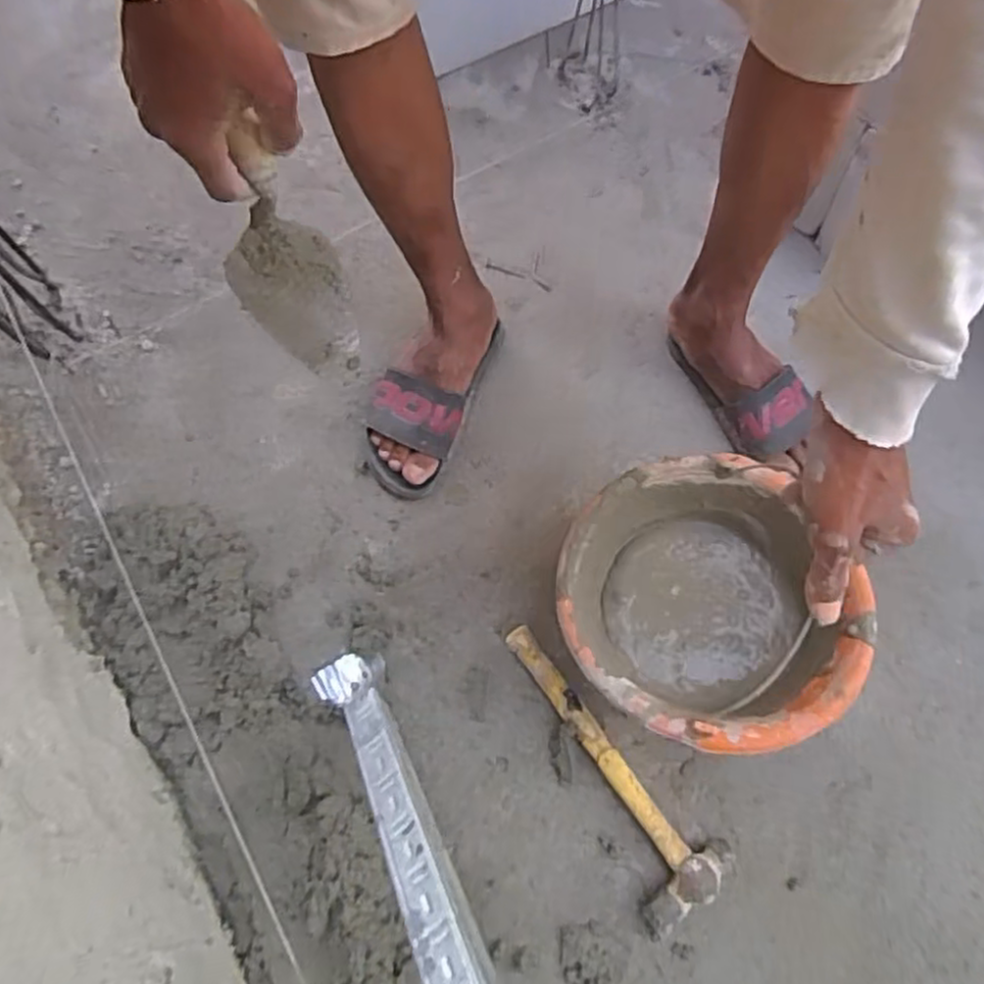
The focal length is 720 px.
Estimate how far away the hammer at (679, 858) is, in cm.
69.3
